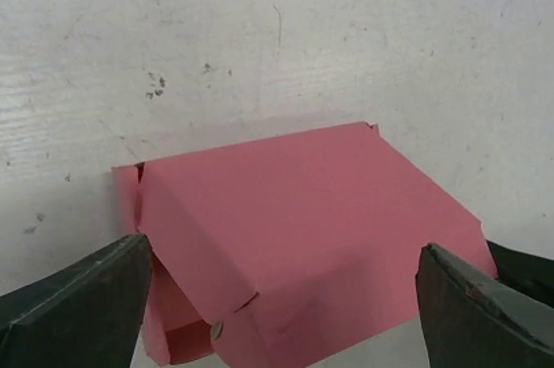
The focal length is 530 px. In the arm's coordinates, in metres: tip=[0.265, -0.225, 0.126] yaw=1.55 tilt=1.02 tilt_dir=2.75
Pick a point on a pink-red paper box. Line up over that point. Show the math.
Pink-red paper box: pixel (289, 238)
Where the gripper would land: (240, 244)
Offset right in the picture ≈ 0.019 m
Offset up in the picture ≈ 0.001 m
Picture right, in the arm's axes = (cos(yaw), sin(yaw)) = (cos(1.55), sin(1.55)) = (0.021, 1.000)
Picture up, in the arm's axes = (-sin(yaw), cos(yaw)) = (-1.000, 0.021)
Move = offset right × picture right + offset up × picture up = 0.019 × (0.021, 1.000) + 0.001 × (-1.000, 0.021) = (-0.001, 0.019) m
New position = tip + move = (0.265, -0.225) + (-0.001, 0.019) = (0.264, -0.206) m
Distance to move = √((-0.001)² + 0.019²) = 0.019 m
Lined up before moving (within 0.02 m)? 0.019 < 0.02, so yes
